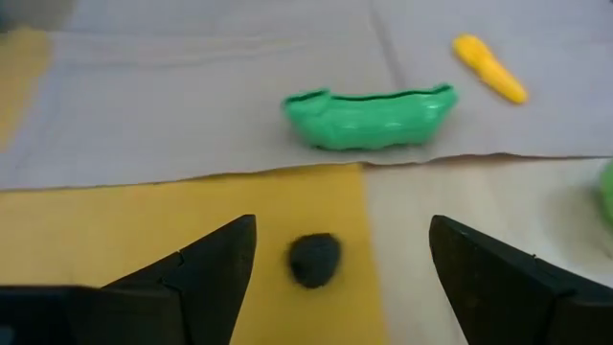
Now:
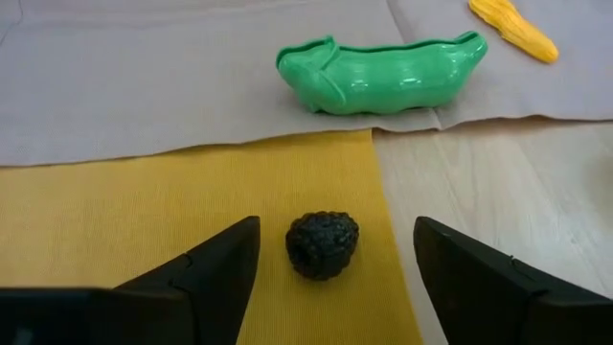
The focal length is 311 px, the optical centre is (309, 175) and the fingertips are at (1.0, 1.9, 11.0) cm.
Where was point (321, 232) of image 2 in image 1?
[313, 250]
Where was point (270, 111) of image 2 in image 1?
[274, 146]
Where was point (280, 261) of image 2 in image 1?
[276, 274]
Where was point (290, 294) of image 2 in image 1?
[285, 301]
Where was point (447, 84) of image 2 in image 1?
[424, 127]
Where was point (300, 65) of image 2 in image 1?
[301, 111]
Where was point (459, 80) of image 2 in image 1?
[434, 123]
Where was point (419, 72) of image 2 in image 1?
[400, 117]
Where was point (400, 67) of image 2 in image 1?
[385, 113]
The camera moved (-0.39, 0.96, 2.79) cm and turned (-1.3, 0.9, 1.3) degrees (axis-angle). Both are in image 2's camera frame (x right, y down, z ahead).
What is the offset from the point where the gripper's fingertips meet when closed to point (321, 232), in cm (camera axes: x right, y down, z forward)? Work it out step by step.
Match in image 1: (313, 250)
Lens distortion: small, but the shift is too small to rely on once the turn is undone
Depth by eye ≈ 10.4 cm
Right of the camera = (x - centre x) × depth / focal length = (321 - 309) × 10.4 / 311 = 0.4 cm
Down from the camera = (y - centre y) × depth / focal length = (232 - 175) × 10.4 / 311 = 1.9 cm
Offset = (right, down, depth) - fingertips = (0.4, 1.9, 10.4) - (1.0, 1.9, 11.0) = (-0.6, 0.0, -0.6) cm
Would the fingertips close on that exact spot? yes
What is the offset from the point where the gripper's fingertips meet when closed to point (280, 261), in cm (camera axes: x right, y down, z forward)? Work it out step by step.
Match in image 1: (276, 274)
Lens distortion: small
Corrected for the turn = (276, 274) rotated by (1.3, -0.9, -1.3) degrees = (273, 267)
Shift in x = 273 - 280 = -7 px, too small to triangulate
Depth by eye ≈ 11.3 cm
Right of the camera = (x - centre x) × depth / focal length = (280 - 309) × 11.3 / 311 = -1.1 cm
Down from the camera = (y - centre y) × depth / focal length = (261 - 175) × 11.3 / 311 = 3.1 cm
Offset = (right, down, depth) - fingertips = (-1.1, 3.1, 11.3) - (1.0, 1.9, 11.0) = (-2.1, 1.2, 0.3) cm
Would the fingertips close on that exact spot? maybe
